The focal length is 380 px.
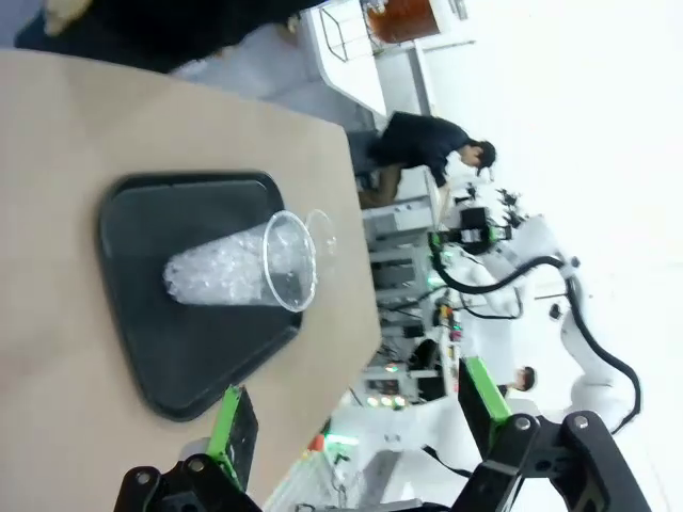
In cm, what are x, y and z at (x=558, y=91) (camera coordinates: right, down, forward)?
(213.3, -191.6, 323.8)

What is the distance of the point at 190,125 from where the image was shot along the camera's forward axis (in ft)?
1.42

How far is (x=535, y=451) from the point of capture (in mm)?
92

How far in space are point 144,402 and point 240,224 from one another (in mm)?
278

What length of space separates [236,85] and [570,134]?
321.1 cm

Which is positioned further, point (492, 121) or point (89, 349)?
point (492, 121)

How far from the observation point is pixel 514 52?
3.29 m

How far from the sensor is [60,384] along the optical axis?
0.839 feet

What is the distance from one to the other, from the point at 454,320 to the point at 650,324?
8.567ft

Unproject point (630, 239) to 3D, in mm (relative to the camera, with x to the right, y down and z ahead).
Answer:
(2919, -397, 3280)

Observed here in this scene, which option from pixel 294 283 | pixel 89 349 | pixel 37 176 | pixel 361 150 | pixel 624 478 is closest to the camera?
pixel 624 478

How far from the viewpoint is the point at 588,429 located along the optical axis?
0.09 meters

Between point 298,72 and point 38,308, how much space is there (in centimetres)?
297.0

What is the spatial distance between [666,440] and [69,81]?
13.750ft

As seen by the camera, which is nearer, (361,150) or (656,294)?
(361,150)

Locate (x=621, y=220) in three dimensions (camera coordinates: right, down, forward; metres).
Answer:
(2.807, -0.594, 3.282)

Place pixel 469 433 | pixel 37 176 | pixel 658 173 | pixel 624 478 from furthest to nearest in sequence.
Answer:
pixel 658 173
pixel 469 433
pixel 37 176
pixel 624 478

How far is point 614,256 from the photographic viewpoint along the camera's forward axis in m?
3.39

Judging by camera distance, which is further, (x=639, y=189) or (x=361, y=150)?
(x=639, y=189)

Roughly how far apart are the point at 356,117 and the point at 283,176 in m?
3.50

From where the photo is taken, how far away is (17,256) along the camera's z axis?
0.23 meters

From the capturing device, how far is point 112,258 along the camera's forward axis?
322 millimetres

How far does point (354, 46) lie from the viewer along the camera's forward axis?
1.06 metres
